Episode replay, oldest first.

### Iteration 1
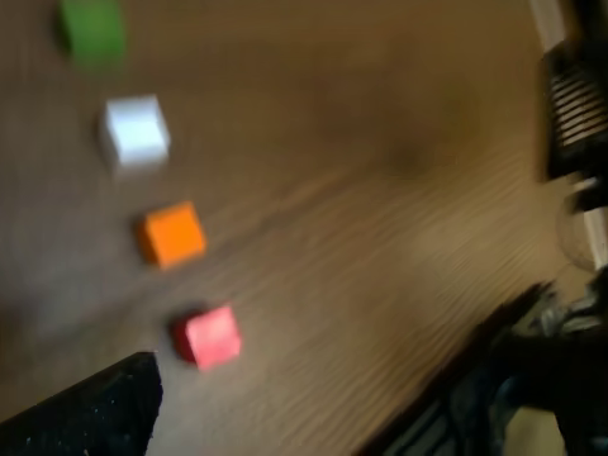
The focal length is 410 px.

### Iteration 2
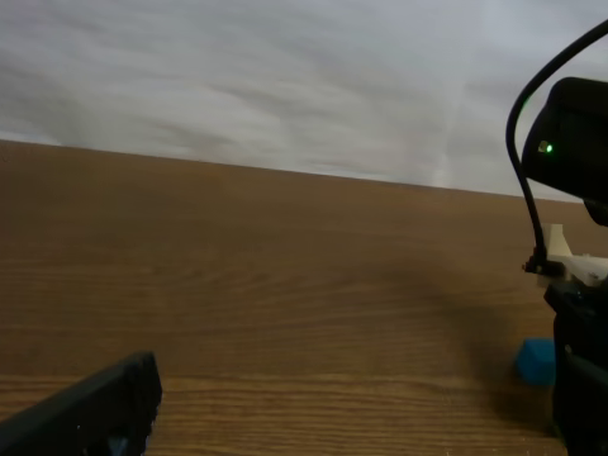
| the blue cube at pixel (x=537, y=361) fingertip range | 11.4 inches |

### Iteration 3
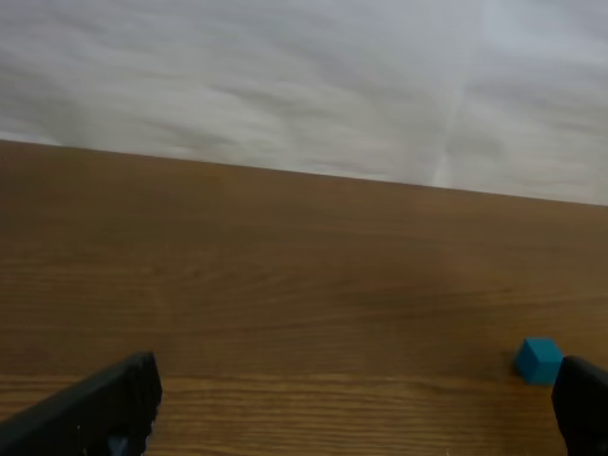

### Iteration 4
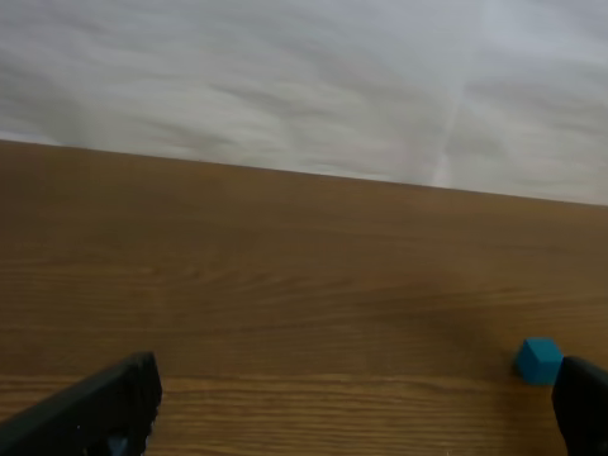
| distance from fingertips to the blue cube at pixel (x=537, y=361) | 11.3 inches |
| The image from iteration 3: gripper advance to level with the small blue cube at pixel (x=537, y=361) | 7.3 inches |
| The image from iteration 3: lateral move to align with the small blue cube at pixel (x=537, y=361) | Right by 5.5 inches |
